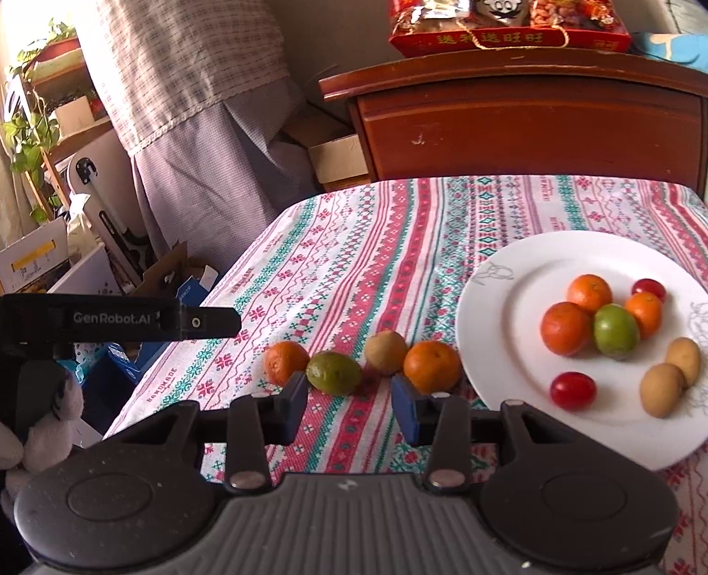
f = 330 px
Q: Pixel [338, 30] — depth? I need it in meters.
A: 0.627 m
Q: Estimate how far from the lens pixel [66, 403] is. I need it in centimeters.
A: 11.8 cm
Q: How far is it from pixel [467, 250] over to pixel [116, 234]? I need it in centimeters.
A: 74.2 cm
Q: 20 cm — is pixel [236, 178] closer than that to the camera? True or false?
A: false
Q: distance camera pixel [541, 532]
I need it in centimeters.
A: 3.7 cm
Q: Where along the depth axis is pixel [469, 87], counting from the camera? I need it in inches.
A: 11.8 in
